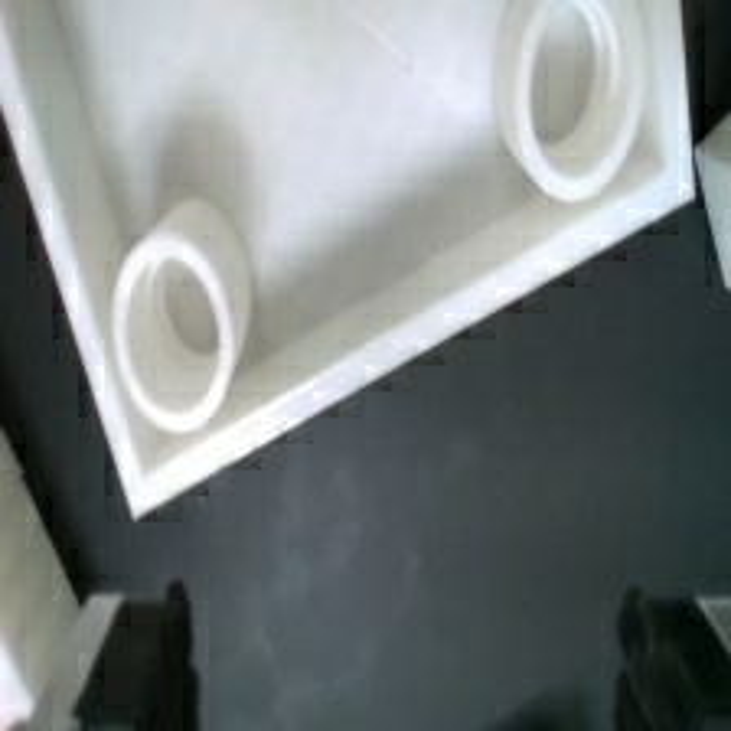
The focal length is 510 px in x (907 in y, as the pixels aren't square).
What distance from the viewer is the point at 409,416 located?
0.589 ft

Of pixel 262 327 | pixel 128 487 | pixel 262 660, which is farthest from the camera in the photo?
pixel 262 660

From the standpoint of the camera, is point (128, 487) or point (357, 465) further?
point (357, 465)

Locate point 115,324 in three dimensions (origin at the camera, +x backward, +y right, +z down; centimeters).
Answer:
(-13.9, -6.8, -0.5)

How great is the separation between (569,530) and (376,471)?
2.84 inches

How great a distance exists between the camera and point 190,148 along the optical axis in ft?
0.523

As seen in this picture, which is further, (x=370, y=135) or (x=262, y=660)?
(x=262, y=660)

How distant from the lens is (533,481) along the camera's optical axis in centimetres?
18.5

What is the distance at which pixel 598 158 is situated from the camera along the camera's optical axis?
0.138 meters

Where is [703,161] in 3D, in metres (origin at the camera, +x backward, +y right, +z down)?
(-0.160, 0.103, -0.035)

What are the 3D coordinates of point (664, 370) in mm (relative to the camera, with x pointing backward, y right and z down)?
(-179, 101, 2)

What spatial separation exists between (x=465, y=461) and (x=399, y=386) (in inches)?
1.13

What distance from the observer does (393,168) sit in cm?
16.1

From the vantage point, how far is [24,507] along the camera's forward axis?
178 millimetres

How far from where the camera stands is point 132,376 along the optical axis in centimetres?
14.2

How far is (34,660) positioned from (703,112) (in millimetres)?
237

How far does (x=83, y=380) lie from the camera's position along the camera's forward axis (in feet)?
0.573

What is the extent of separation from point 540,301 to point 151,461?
125 millimetres

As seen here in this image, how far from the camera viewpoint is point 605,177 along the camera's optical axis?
0.136 metres

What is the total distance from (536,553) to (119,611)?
15.2cm

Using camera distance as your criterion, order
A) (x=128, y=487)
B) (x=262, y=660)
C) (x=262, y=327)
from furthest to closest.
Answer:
(x=262, y=660) > (x=262, y=327) > (x=128, y=487)

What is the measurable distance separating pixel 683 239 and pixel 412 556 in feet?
0.360

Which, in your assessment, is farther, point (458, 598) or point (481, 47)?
point (458, 598)
